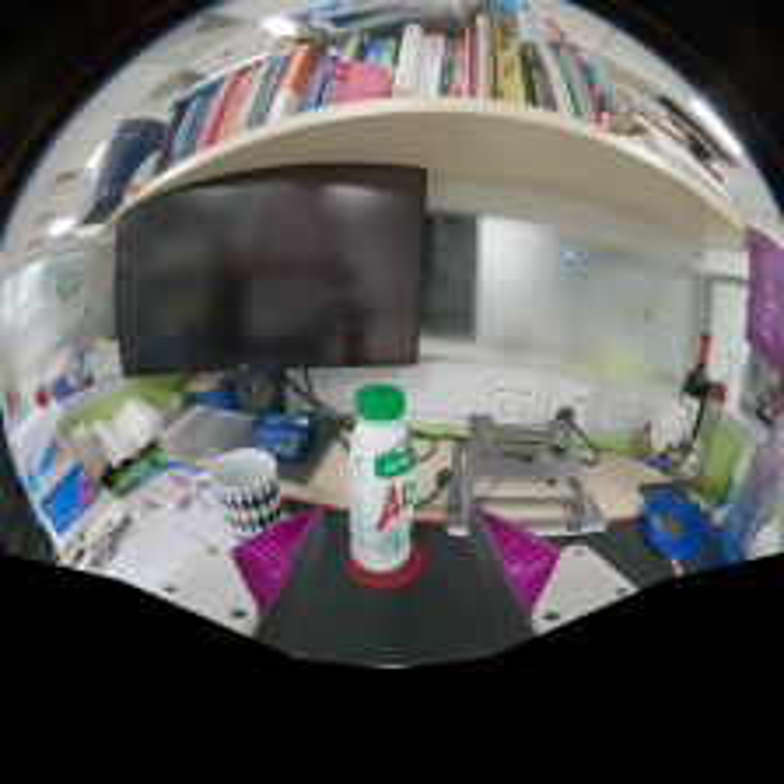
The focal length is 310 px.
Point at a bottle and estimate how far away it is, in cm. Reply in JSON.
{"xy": [386, 488], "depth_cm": 25.6}
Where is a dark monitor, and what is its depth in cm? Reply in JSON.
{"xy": [271, 267], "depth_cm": 40.4}
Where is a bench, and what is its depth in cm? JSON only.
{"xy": [596, 498], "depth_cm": 38.4}
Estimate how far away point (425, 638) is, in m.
0.213
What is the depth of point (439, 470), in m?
0.473
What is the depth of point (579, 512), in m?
0.355
